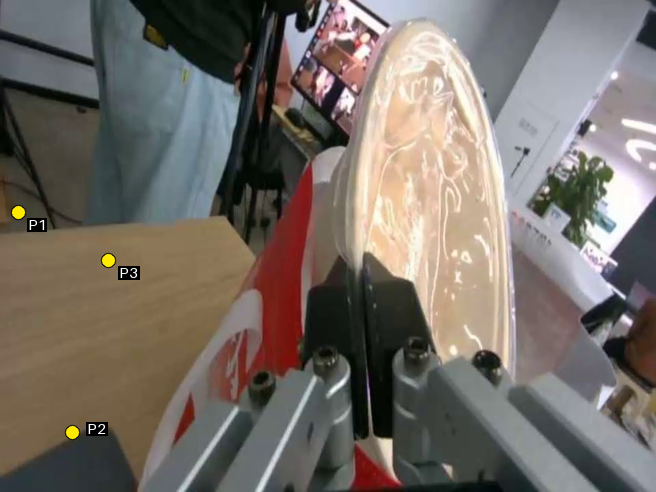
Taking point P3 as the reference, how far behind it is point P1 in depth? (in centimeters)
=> About 86.5 centimeters.
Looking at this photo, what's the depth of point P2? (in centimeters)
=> About 29.7 centimeters.
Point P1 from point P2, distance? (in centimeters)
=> About 143.0 centimeters.
